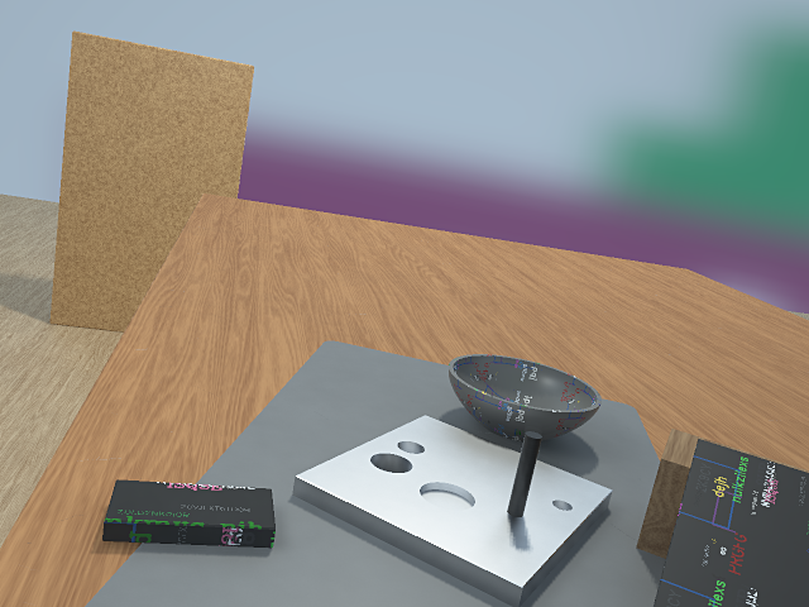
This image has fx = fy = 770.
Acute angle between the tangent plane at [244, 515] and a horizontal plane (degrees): 0
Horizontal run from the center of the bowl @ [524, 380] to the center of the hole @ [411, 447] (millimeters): 139
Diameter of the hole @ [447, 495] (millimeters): 35
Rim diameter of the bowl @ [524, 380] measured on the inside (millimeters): 120
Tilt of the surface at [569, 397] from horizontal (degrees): 55
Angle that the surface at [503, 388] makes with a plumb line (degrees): 45
